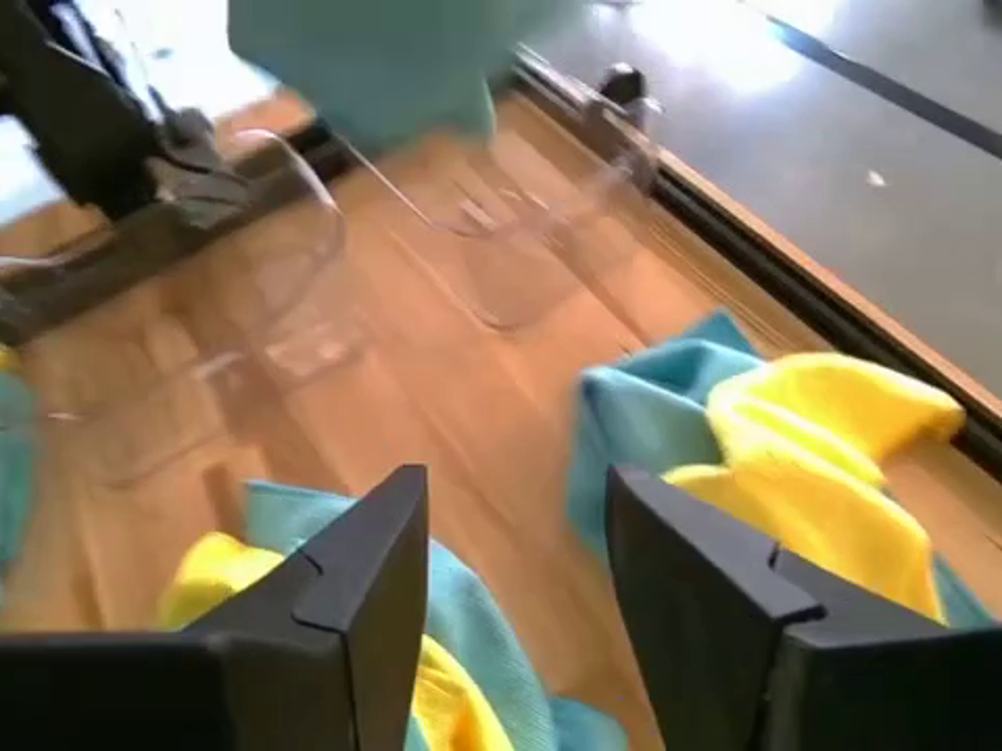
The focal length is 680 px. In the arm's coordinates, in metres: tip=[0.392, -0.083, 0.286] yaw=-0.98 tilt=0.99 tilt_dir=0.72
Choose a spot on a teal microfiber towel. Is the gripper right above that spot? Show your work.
Teal microfiber towel: at (289, 512)
Spot straight below the gripper: (596, 740)
Gap right in the image ≈ -0.171 m
Gap up in the image ≈ 0.123 m
Image right, in the arm's axes = (cos(yaw), sin(yaw)) = (cos(-0.98), sin(-0.98)) = (0.557, -0.830)
Image up, in the arm's axes = (-sin(yaw), cos(yaw)) = (0.830, 0.557)
Move = gap right · image right + gap up · image up = -0.171 · (0.557, -0.830) + 0.123 · (0.830, 0.557) = (0.007, 0.210) m
Goal = tip + move = (0.392, -0.083) + (0.007, 0.210) = (0.399, 0.127) m
Length of the move = √(0.007² + 0.210²) = 0.210 m
Lined up (within 0.02 m)? 0.210 ≥ 0.02, so no
